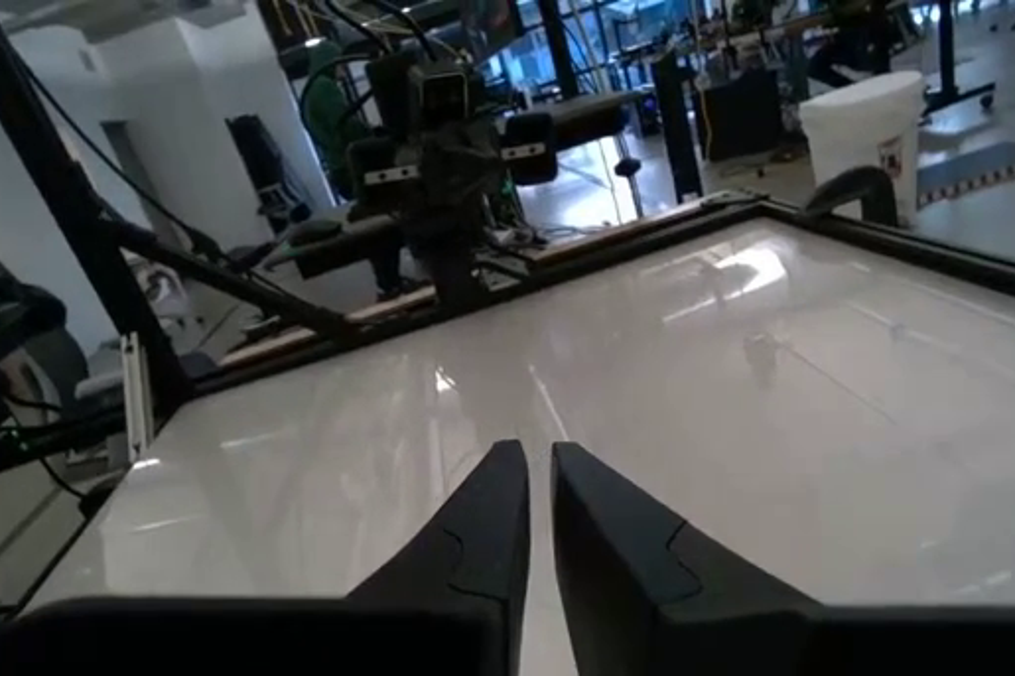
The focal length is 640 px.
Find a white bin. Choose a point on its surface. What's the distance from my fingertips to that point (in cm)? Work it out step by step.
Where the fingertips would meet: at (543, 468), depth ~ 10.9 cm
White bin: at (862, 117), depth ~ 261.9 cm
Ahead = object depth - fingertip depth = 261.9 - 10.9 = 251.0 cm
Right of the fingertips ~ 156.1 cm
Down from the fingertips ~ -101.7 cm
Distance = sqrt(ahead**2 + right**2 + down**2) = sqrt(251.0**2 + 156.1**2 + (-101.7)**2) = 312.6 cm
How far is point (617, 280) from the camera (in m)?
0.695
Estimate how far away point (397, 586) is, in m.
0.060
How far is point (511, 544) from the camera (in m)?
0.067
